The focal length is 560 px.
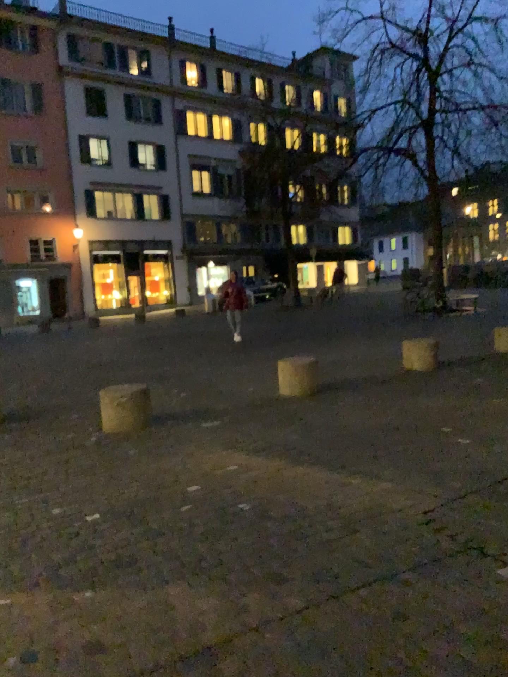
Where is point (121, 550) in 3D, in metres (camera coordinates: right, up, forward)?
(-0.68, -1.13, 2.90)

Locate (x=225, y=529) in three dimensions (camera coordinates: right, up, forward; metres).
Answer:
(-0.15, -1.08, 3.07)

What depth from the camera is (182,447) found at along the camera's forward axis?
475 cm

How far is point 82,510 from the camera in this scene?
3494 millimetres

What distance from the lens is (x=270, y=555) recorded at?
2.74m

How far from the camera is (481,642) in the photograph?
6.48ft

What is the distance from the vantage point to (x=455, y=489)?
3.51 m

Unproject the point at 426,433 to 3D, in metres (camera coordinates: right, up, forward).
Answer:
(1.47, -0.87, 4.78)

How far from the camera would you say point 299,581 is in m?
2.47

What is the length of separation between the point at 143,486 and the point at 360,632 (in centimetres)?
209

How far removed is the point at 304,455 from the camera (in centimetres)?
439

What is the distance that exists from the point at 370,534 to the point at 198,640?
3.86ft

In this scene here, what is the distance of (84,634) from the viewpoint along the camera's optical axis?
2.20m

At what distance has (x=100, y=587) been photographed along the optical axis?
2559 millimetres

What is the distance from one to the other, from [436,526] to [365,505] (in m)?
0.46
